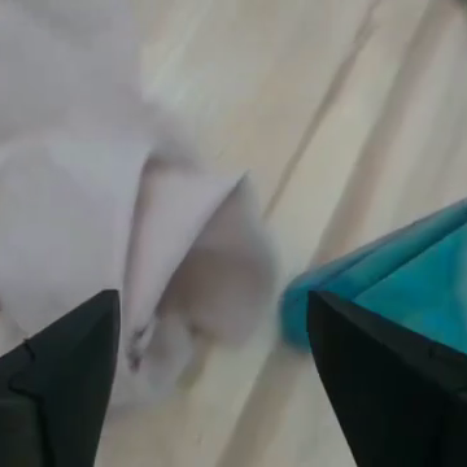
The gripper needs to line up with the pink cloth located at (84,221); what side-to-side move does that take in centimetres? Just the number. Use signs: + is right.
-5.1

Determine the axial distance between the fingertips and the pink cloth located at (84,221). [centimetres] Just the number.
7.9

